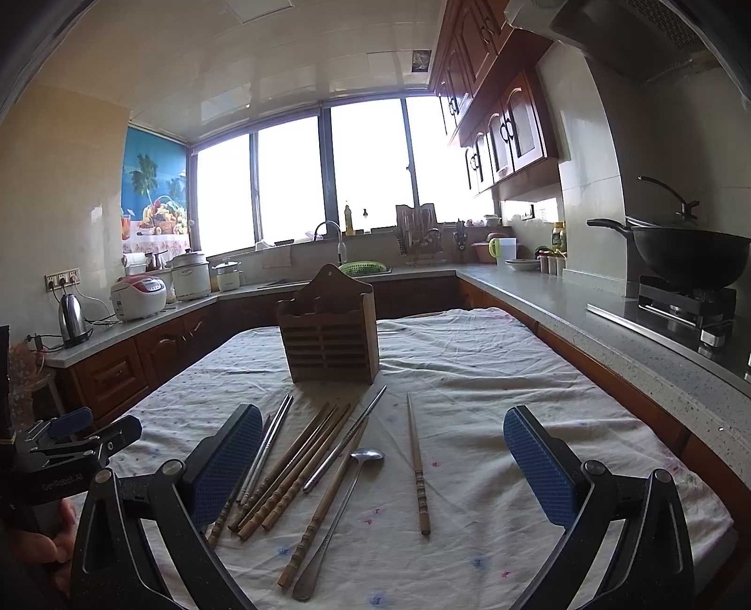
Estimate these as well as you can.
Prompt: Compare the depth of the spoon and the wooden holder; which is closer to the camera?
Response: The spoon

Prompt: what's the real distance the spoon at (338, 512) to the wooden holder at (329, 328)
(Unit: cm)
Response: Roughly 27.5 centimetres

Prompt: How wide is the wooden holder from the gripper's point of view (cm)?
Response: Roughly 15.5 centimetres

